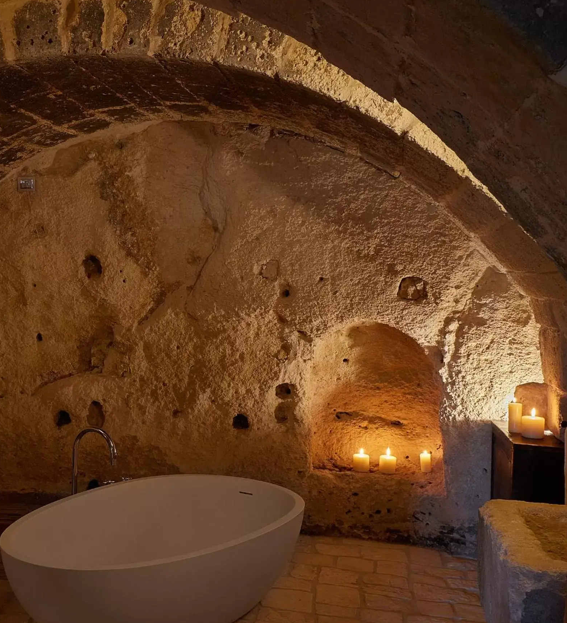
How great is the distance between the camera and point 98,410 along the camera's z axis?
12.6 ft

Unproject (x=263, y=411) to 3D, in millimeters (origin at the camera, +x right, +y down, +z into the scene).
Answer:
(-114, 577, 3596)

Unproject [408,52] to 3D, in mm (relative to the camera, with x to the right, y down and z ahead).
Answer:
(201, -418, 1014)

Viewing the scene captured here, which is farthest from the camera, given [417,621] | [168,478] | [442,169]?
[168,478]

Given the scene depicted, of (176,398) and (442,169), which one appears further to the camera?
(176,398)

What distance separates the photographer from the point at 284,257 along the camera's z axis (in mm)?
3510

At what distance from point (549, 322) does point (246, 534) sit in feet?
5.64

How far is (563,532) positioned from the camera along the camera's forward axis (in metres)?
1.92

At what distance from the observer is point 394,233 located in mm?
3387

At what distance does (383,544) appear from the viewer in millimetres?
3518

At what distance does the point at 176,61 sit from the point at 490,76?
6.01ft

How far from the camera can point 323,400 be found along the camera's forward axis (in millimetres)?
3793

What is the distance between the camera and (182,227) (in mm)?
3706

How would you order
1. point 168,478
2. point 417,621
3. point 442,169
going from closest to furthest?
1. point 442,169
2. point 417,621
3. point 168,478

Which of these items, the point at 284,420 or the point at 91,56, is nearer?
the point at 91,56

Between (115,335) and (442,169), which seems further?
(115,335)

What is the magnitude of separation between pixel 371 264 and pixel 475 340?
2.23 ft

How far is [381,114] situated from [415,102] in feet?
3.66

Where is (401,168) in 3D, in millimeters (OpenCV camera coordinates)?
(521, -631, 2766)

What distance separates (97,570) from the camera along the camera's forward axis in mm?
2176

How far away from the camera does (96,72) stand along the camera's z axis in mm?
2596

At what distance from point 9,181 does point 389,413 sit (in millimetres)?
2757

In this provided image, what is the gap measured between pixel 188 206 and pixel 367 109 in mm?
1648
